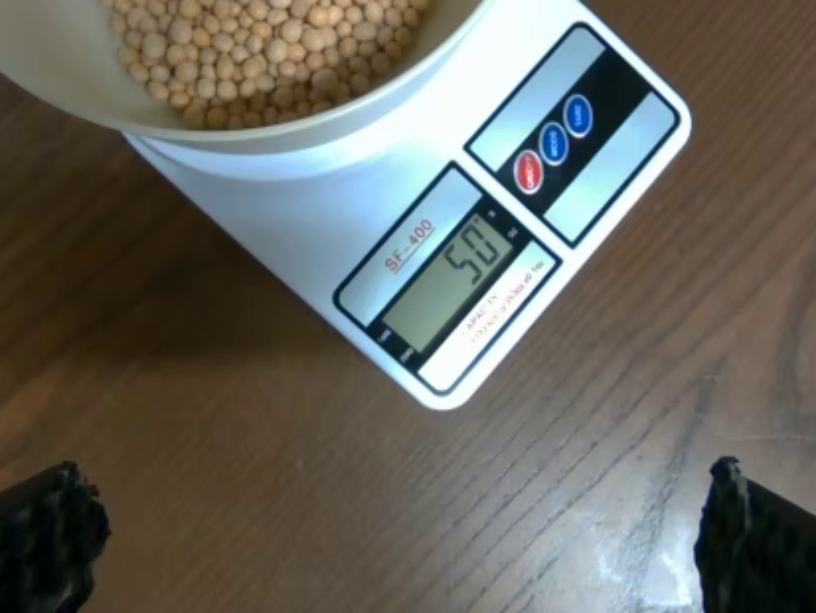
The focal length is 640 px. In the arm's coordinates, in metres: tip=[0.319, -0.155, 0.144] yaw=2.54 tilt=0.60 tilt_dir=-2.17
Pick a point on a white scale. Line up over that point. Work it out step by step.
White scale: pixel (429, 242)
Spot straight below the gripper: (404, 428)
Gap right in the picture ~ 0.008 m
Gap up in the picture ~ 0.069 m
Picture right, in the arm's axes = (cos(yaw), sin(yaw)) = (cos(2.54), sin(2.54)) = (-0.824, 0.566)
Picture up, in the arm's axes = (-sin(yaw), cos(yaw)) = (-0.566, -0.824)
Move = gap right * picture right + gap up * picture up = 0.008 * (-0.824, 0.566) + 0.069 * (-0.566, -0.824) = (-0.046, -0.052) m
Target = tip + move = (0.319, -0.155) + (-0.046, -0.052) = (0.273, -0.207) m
Distance to move = sqrt((-0.046)**2 + (-0.052)**2) = 0.069 m
Lined up before moving (within 0.02 m)? 0.069 >= 0.02, so no
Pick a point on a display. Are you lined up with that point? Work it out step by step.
Display: pixel (473, 256)
Spot straight below the gripper: (404, 428)
Gap right in the picture ~ 0.025 m
Gap up in the picture ~ 0.064 m
Picture right, in the arm's axes = (cos(yaw), sin(yaw)) = (cos(2.54), sin(2.54)) = (-0.824, 0.566)
Picture up, in the arm's axes = (-sin(yaw), cos(yaw)) = (-0.566, -0.824)
Move = gap right * picture right + gap up * picture up = 0.025 * (-0.824, 0.566) + 0.064 * (-0.566, -0.824) = (-0.057, -0.039) m
Target = tip + move = (0.319, -0.155) + (-0.057, -0.039) = (0.262, -0.194) m
Distance to move = sqrt((-0.057)**2 + (-0.039)**2) = 0.069 m
Lined up (within 0.02 m)? 0.069 >= 0.02, so no
